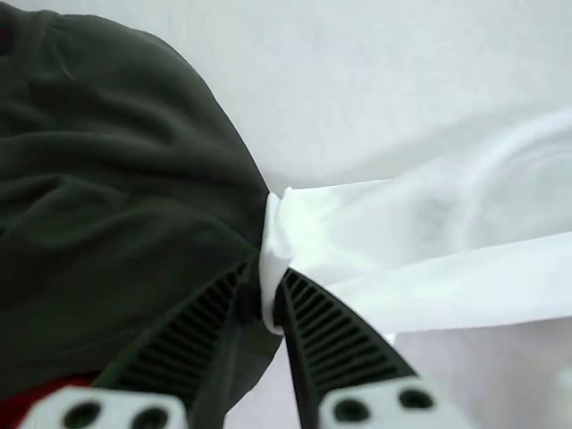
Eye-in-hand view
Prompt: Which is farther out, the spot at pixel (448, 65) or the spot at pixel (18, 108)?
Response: The spot at pixel (448, 65) is the farther one.

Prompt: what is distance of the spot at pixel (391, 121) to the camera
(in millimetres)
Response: It's about 195 mm away.

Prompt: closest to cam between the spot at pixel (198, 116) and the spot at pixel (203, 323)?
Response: The spot at pixel (203, 323) is nearer.

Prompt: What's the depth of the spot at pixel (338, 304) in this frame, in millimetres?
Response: The depth is 108 mm.

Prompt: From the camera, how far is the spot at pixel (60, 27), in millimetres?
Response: 172 mm from the camera.

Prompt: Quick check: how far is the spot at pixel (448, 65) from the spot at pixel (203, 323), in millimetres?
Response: About 168 mm.

